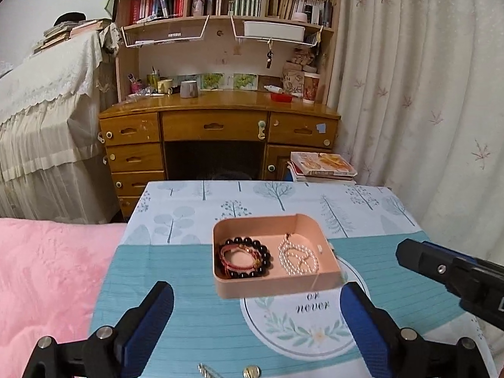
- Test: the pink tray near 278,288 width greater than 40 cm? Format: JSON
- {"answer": false}
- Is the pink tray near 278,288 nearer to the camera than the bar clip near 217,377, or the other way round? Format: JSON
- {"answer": "bar clip"}
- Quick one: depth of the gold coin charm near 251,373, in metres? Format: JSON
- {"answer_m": 0.239}
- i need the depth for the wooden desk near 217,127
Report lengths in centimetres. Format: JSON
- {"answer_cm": 100.2}
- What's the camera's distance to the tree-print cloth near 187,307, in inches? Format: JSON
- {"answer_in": 12.1}
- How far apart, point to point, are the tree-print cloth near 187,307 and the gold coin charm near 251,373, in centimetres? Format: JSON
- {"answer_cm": 12.8}
